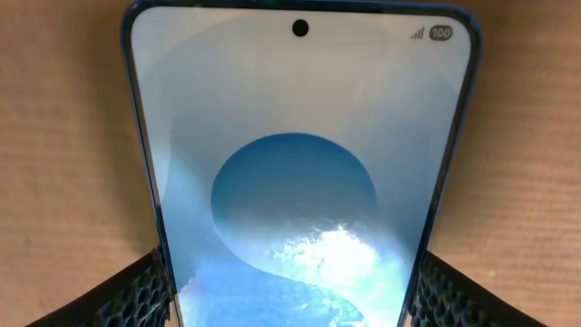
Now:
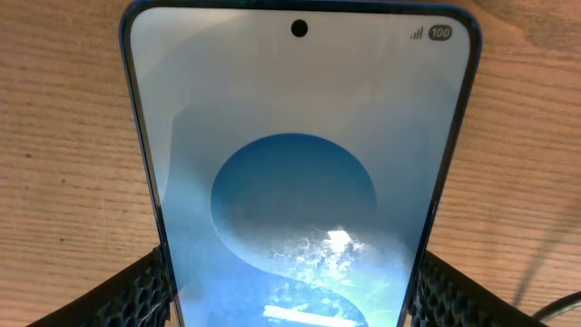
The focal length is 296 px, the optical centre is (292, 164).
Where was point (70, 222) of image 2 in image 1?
[48, 286]
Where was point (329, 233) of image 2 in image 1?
moved
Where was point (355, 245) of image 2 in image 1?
moved
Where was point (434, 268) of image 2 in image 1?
on the gripper
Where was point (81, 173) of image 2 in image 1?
[48, 231]
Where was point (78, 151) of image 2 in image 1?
[39, 205]
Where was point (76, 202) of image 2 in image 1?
[50, 263]
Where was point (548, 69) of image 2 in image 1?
out of view
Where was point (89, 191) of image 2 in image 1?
[62, 250]
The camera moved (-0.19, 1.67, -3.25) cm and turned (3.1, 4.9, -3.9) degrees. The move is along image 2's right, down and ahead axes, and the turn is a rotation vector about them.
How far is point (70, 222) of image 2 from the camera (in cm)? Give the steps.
Match in image 1: (48, 286)
Lens distortion: small
Corrected for the turn = (48, 286) rotated by (-3.1, -4.9, 3.9) degrees = (-14, 296)
Parallax in x = -14 - 70 = -84 px
Pixels from centre = -14 - 292 = -306 px
Depth = (focal length * move right - pixels from centre * move ahead) / parallax = (296 * (-0.19) - (-306) * (-3.25)) / (-84) = (-56.24 - 994.5) / (-84) = -1050.74 / (-84) = 12.5 cm
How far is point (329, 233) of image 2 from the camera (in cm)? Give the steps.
Match in image 1: it moved, so can't triangulate
Depth: about 8.1 cm
